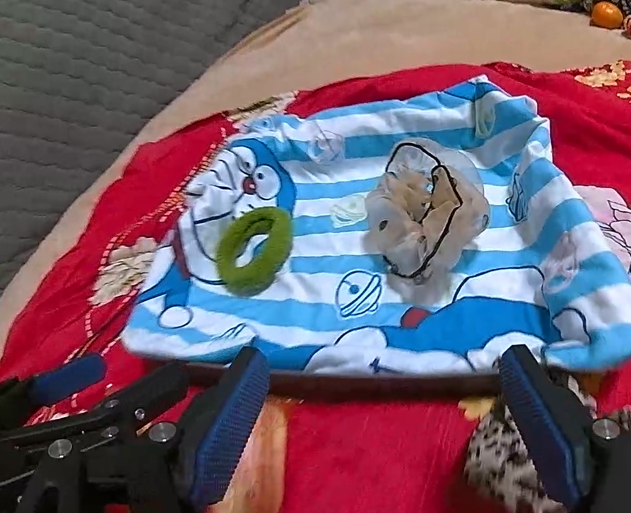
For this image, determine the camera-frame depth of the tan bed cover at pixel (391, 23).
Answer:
70.8 centimeters
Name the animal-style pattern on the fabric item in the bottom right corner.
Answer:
leopard print
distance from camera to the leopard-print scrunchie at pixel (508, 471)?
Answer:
12.3 centimeters
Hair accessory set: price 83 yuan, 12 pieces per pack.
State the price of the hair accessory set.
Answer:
The hair accessory set costs 83 yuan.
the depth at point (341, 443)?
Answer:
20.2 centimeters
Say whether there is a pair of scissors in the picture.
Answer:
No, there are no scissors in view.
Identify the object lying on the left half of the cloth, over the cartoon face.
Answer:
a fuzzy green hair tie
